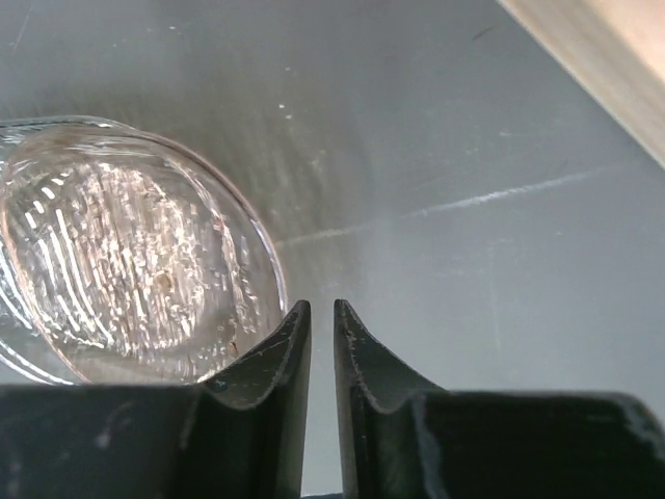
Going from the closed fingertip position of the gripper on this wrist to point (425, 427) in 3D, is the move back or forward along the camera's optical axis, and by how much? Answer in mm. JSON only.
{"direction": "back", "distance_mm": 117}

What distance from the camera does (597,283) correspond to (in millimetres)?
192

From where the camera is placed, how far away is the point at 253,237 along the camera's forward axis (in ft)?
0.622

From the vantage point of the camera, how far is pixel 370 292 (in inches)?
8.10

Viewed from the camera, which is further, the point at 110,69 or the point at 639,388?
the point at 639,388

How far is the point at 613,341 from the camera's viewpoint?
0.668 feet

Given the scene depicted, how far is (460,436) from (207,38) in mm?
179

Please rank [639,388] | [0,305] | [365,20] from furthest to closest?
[639,388] → [0,305] → [365,20]

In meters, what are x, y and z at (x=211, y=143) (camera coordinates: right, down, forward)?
(-0.054, -0.049, 0.182)

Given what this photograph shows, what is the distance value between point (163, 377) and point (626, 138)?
0.785 feet

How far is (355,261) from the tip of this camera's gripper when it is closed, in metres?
0.055

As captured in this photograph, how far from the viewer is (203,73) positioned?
17.0 centimetres

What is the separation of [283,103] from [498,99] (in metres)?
0.089

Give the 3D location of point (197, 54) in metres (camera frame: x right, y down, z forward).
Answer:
(-0.056, -0.082, 0.168)

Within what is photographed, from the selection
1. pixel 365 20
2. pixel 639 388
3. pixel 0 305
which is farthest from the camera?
pixel 639 388

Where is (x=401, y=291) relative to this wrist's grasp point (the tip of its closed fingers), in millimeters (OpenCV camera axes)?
(38, -1, 55)

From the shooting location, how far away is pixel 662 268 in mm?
186

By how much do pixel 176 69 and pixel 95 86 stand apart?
39 mm

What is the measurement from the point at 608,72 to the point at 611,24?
0.029 metres

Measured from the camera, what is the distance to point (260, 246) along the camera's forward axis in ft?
0.630

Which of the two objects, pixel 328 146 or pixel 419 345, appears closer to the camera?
pixel 328 146

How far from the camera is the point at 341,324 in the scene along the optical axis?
115 mm

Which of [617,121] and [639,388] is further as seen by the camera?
[639,388]

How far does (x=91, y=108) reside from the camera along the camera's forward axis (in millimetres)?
180

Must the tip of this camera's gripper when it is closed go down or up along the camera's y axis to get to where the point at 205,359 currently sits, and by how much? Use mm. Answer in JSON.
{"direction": "down", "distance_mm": 33}

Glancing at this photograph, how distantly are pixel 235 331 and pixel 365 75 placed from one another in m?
0.131

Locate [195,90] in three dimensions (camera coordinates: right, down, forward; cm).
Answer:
(-5.9, -6.9, 17.4)
